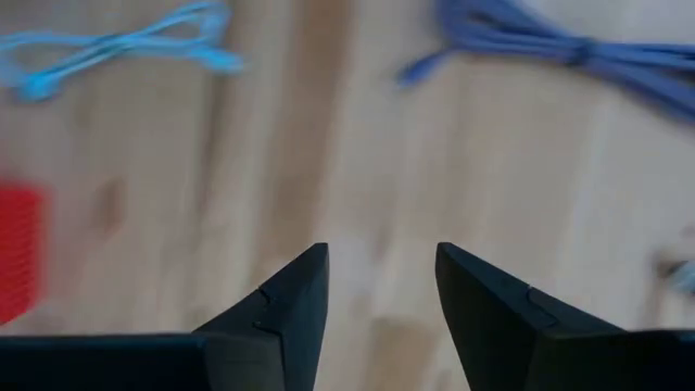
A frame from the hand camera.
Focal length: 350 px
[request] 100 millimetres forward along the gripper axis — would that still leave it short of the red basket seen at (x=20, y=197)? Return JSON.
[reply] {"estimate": true}
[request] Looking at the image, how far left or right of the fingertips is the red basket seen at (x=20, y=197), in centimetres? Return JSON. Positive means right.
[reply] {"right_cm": -24.1}
